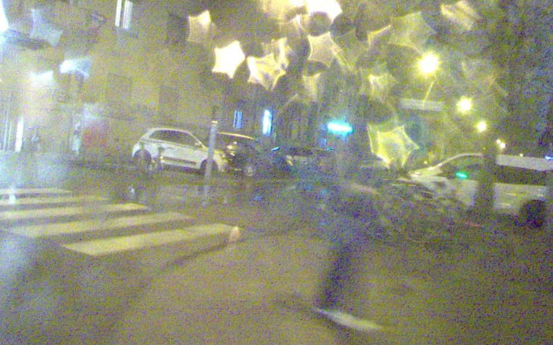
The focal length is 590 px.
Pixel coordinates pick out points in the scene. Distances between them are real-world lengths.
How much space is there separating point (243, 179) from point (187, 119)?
32.1ft

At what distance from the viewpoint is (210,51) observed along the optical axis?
106 feet

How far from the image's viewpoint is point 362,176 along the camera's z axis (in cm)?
514

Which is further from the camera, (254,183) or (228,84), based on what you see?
(228,84)

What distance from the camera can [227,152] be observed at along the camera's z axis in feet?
64.8

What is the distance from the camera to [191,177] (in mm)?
19369

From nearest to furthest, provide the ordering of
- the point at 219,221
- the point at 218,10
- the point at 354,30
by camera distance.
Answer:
the point at 219,221
the point at 218,10
the point at 354,30

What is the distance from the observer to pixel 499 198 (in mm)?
15900

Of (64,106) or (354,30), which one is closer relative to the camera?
(64,106)

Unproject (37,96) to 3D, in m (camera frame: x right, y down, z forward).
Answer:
(-8.68, -2.64, 20.71)

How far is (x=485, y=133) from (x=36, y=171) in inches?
426

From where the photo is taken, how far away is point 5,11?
1767 centimetres

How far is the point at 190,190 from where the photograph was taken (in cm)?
2155

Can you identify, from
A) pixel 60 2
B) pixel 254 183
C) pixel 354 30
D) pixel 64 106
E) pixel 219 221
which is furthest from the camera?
pixel 354 30

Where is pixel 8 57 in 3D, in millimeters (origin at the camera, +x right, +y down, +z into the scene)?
(-9050, -3721, 19119)

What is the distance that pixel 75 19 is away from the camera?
67.6ft

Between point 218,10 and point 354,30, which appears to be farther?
point 354,30

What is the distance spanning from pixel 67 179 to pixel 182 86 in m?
16.5

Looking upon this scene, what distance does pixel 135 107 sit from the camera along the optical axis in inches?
1029

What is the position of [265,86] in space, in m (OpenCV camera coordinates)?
(-0.85, -5.58, 38.95)

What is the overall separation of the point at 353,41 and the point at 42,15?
40.3 meters

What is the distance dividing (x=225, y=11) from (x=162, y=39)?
487 centimetres

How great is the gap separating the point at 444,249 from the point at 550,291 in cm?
290
